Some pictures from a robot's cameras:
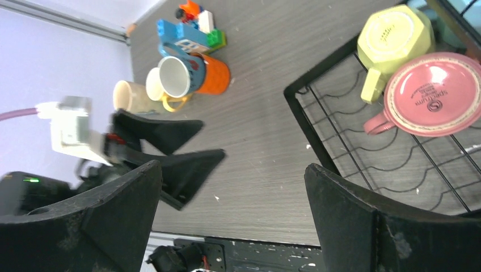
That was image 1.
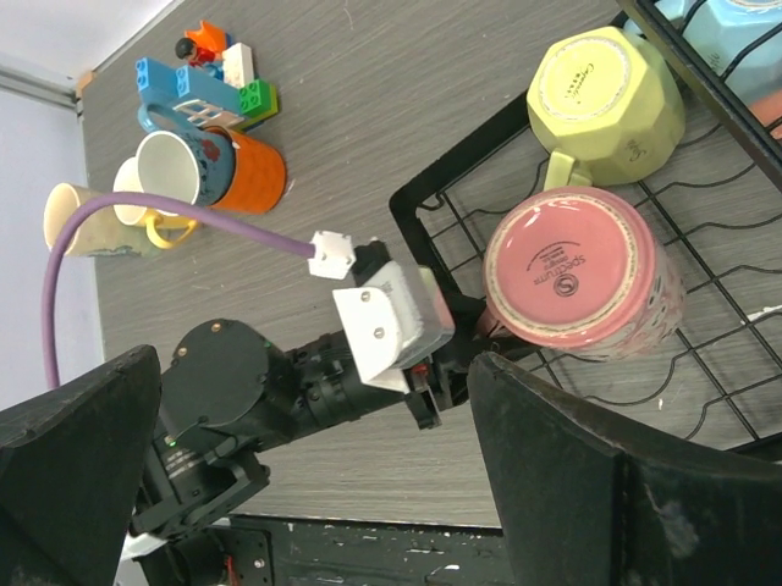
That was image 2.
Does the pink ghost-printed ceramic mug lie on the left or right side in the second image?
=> Right
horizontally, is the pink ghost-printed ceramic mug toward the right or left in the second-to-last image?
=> Right
